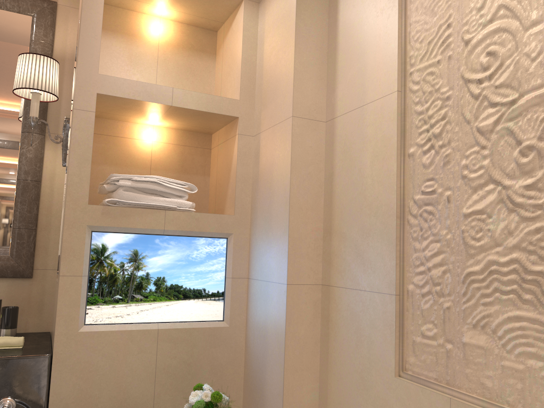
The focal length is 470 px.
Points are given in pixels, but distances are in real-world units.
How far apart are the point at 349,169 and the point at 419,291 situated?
1.71 feet

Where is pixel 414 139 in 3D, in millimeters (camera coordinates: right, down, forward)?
(438, -198, 1446)

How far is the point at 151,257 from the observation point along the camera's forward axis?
1.92 meters

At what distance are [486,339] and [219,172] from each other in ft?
4.84

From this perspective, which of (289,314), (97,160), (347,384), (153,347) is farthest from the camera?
(97,160)

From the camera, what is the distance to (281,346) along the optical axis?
1.74 meters

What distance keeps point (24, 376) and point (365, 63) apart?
1641 millimetres

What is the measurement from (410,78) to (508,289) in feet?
2.34

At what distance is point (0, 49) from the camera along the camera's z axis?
2149 millimetres

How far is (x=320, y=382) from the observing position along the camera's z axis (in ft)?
5.79

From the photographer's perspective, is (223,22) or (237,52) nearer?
(237,52)

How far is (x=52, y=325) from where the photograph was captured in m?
2.07

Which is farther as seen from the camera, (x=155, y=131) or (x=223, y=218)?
(x=155, y=131)

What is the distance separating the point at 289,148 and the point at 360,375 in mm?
851

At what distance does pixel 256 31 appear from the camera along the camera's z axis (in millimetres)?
2195

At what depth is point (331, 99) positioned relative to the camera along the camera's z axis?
1.85 meters

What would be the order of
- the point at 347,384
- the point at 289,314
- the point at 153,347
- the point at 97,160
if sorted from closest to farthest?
the point at 347,384 → the point at 289,314 → the point at 153,347 → the point at 97,160

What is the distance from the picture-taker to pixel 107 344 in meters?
1.81

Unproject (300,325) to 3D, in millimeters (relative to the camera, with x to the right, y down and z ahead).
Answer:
(106, 452, 1754)

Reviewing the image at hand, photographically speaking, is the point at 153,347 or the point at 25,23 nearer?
the point at 153,347

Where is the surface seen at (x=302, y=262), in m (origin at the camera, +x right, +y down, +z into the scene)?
(0.11, 0.22, 1.78)

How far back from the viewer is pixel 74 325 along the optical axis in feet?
5.78

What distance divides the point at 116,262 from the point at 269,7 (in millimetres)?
1286
